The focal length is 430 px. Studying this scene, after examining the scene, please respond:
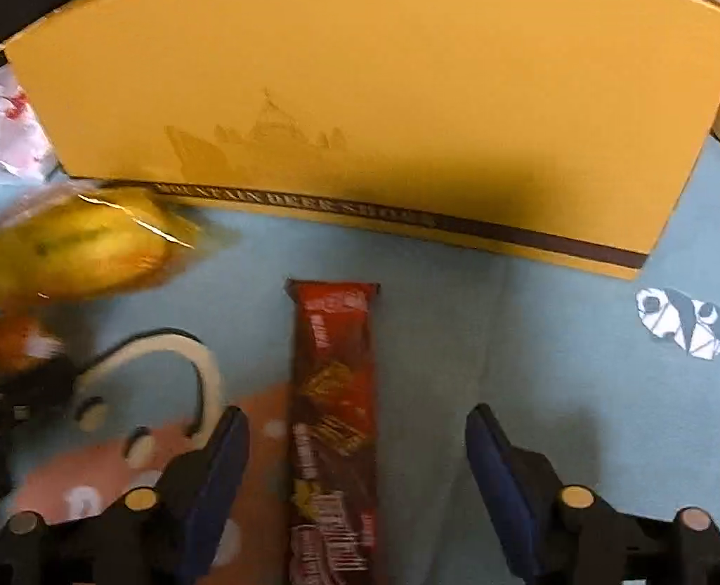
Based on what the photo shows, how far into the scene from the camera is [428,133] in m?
0.137

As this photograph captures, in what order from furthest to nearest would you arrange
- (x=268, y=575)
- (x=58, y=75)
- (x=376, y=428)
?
(x=58, y=75) > (x=376, y=428) > (x=268, y=575)

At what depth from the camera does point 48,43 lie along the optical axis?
0.463 ft

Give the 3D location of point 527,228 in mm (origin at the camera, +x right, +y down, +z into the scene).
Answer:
(65, -25, 157)

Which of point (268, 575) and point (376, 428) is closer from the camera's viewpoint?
point (268, 575)

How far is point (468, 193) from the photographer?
0.502 ft

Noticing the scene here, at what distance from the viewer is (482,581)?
101mm

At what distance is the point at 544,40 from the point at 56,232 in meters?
0.195

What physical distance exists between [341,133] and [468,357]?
0.301 feet

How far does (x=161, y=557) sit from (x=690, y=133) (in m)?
0.173

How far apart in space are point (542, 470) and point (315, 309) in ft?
0.337

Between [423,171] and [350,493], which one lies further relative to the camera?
[423,171]

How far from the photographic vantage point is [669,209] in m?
0.124

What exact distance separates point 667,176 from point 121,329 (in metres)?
0.224

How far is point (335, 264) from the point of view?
0.181 meters

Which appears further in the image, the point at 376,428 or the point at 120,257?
the point at 120,257

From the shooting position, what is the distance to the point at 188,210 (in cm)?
21.3

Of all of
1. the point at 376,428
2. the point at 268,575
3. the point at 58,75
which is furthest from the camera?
the point at 58,75

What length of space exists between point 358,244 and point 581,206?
0.094m

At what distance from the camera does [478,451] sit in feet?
0.330

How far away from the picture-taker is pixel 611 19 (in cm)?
8.4

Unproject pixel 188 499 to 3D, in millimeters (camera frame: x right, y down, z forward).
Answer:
(-34, 41, 74)

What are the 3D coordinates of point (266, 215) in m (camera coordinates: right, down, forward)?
(-0.045, -0.037, 0.202)
